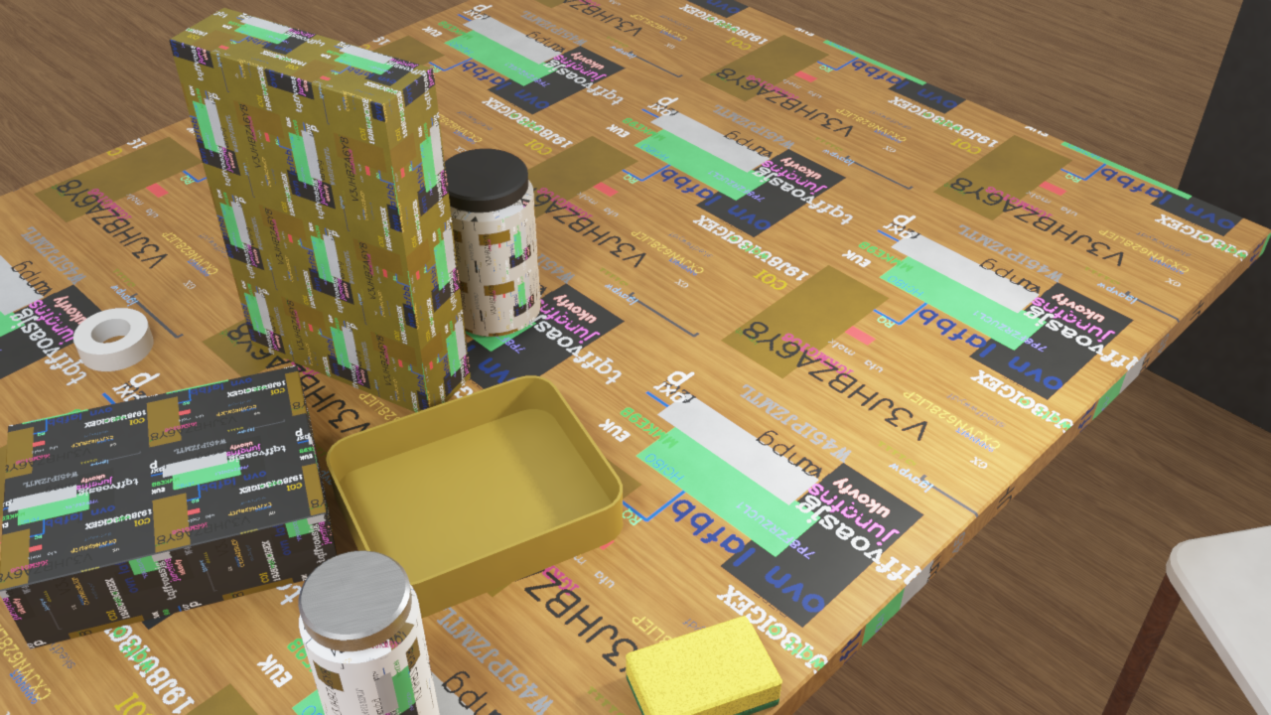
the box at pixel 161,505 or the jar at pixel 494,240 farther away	The jar.
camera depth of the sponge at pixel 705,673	0.790 m.
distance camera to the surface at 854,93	1.374 m.
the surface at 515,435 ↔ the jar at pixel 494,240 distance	0.156 m.
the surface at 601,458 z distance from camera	0.916 m.
